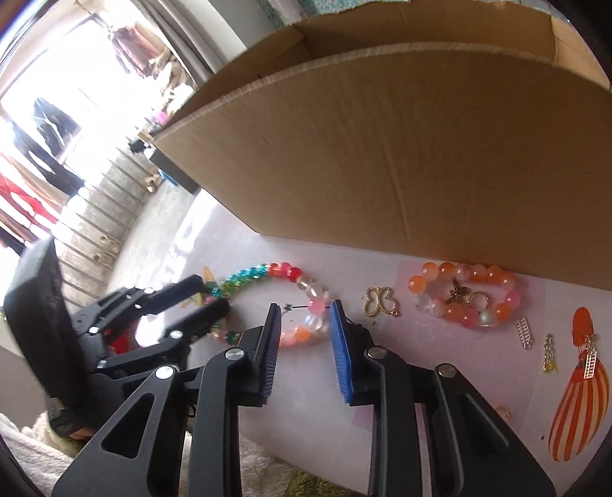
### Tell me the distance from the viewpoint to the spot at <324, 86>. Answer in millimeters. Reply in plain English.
The distance between the lens and the spot at <324, 86> is 55 mm.

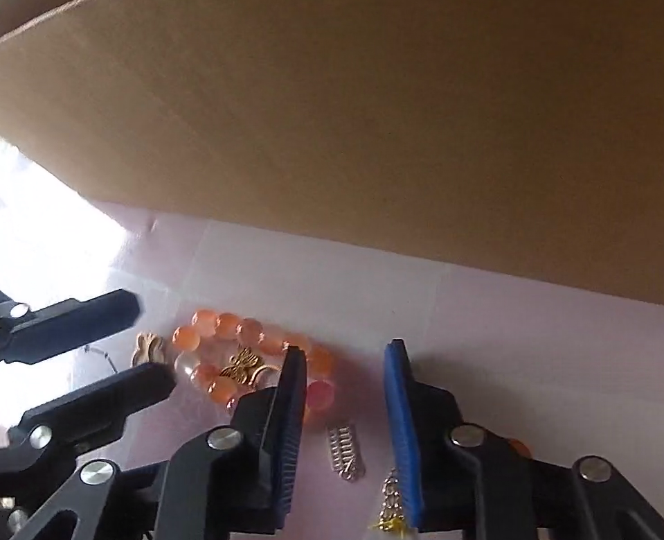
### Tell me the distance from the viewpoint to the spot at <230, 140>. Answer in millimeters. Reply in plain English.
The distance between the lens and the spot at <230, 140> is 103 mm.

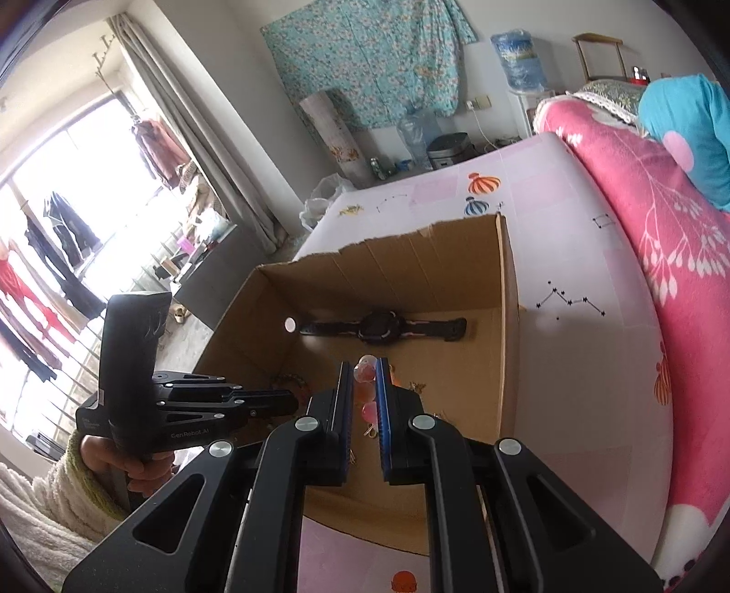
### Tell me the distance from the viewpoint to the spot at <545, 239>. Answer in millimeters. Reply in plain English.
The distance between the lens and the spot at <545, 239> is 277 mm.

